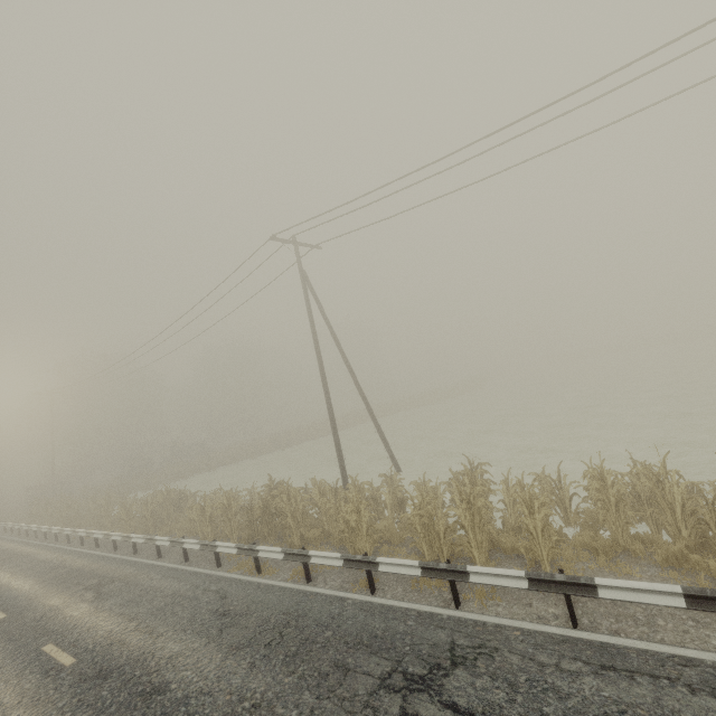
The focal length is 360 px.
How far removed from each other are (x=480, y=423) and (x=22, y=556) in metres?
29.4

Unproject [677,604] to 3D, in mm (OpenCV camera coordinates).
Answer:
(4315, 3332, 4836)

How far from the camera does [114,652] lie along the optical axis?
7.67 m

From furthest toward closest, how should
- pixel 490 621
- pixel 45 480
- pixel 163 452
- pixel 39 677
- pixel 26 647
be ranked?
1. pixel 45 480
2. pixel 163 452
3. pixel 26 647
4. pixel 39 677
5. pixel 490 621

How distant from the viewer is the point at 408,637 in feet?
20.3

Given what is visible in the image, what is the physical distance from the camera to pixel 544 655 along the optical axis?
5.21 m

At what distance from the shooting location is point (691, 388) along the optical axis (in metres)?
24.3

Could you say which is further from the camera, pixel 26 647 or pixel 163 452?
pixel 163 452

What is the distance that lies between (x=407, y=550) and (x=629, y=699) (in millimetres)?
5826

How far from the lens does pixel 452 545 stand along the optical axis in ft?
27.8

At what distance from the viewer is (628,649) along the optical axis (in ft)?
16.5

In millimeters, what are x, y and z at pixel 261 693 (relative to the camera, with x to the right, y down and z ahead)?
(-1526, 5283, 5645)

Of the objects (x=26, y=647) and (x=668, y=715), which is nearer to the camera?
(x=668, y=715)

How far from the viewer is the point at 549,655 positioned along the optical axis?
204 inches

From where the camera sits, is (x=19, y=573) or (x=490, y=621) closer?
(x=490, y=621)

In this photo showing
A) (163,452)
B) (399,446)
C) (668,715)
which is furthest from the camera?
(163,452)

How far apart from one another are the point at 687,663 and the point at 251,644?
6.89 m

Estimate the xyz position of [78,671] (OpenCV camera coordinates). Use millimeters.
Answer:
(-5683, 6389, 7289)

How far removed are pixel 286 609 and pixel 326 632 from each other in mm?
1506

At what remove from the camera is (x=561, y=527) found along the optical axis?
8.34 m
